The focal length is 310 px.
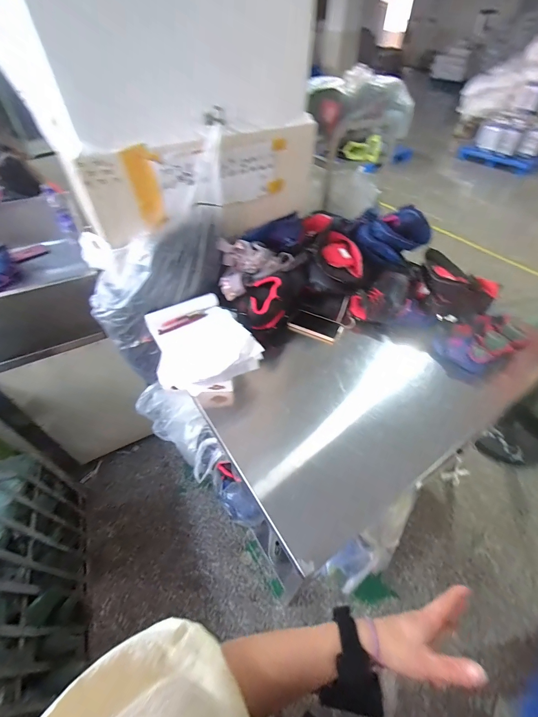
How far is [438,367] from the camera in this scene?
2.859ft

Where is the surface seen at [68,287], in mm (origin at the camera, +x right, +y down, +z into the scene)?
(-720, -257, 1106)

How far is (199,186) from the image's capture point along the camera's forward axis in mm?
791

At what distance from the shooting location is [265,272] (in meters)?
0.895

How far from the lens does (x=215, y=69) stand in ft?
2.851

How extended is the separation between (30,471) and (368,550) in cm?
95.0

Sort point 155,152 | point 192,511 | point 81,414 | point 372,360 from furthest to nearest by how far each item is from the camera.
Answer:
point 192,511 → point 81,414 → point 372,360 → point 155,152

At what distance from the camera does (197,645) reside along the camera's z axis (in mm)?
306

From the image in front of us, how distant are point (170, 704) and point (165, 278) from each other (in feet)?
2.442

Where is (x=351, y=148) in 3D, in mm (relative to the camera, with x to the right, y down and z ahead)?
(309, -788, 1152)

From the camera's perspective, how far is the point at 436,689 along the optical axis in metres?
0.945

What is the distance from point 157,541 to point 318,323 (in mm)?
1087

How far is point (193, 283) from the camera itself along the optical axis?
2.772 feet

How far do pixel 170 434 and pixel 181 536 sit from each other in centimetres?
47.2

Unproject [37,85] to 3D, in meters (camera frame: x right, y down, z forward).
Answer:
(-0.562, -0.663, 0.748)

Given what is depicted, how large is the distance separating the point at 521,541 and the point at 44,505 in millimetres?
1782

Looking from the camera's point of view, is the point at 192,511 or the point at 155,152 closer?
the point at 155,152

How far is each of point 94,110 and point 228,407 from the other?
741mm

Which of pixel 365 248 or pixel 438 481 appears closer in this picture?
pixel 365 248

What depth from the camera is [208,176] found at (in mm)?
790

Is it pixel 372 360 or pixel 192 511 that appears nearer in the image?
pixel 372 360

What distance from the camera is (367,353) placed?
94.9cm

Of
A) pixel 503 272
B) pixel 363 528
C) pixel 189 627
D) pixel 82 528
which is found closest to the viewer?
pixel 189 627
